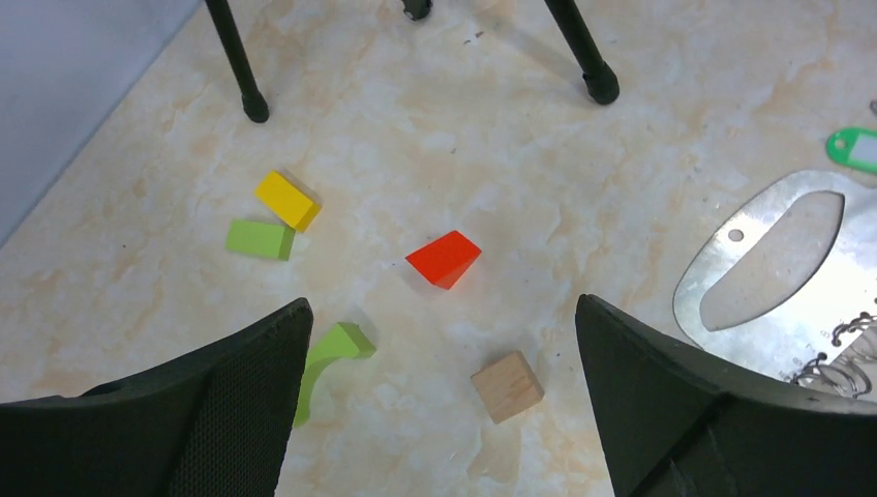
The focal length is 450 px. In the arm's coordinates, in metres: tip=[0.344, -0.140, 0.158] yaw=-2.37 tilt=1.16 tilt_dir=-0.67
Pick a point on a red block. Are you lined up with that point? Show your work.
Red block: pixel (445, 260)
Going straight down, the gripper lands at: (511, 338)
Error right in the image ~ -0.035 m
Error up in the image ~ 0.047 m
Image right, in the arm's axes = (cos(yaw), sin(yaw)) = (cos(-2.37), sin(-2.37)) = (-0.717, -0.697)
Image up, in the arm's axes = (-sin(yaw), cos(yaw)) = (0.697, -0.717)
Move = error right * image right + error up * image up = -0.035 * (-0.717, -0.697) + 0.047 * (0.697, -0.717) = (0.058, -0.009) m
Target = tip + move = (0.344, -0.140) + (0.058, -0.009) = (0.402, -0.149) m
Length of the move = sqrt(0.058**2 + (-0.009)**2) = 0.059 m
Lined up (within 0.02 m)? 0.059 >= 0.02, so no
